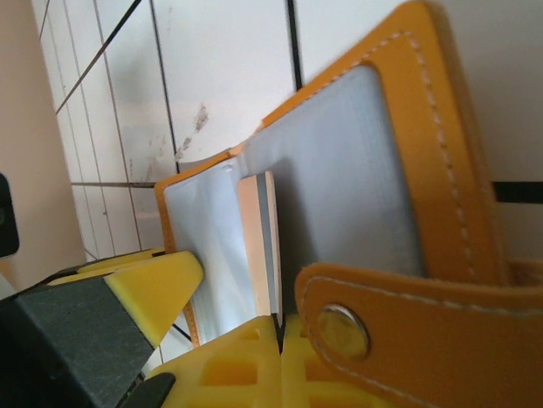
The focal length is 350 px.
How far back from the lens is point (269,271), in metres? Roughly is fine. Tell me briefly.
The range from the camera to point (269,271) is 0.10 metres.

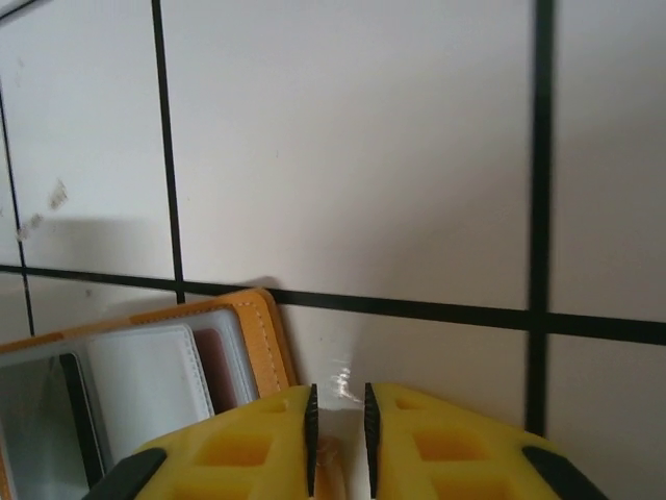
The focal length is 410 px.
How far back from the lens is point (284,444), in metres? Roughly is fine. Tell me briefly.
The range from the camera to point (284,444) is 0.06 metres.

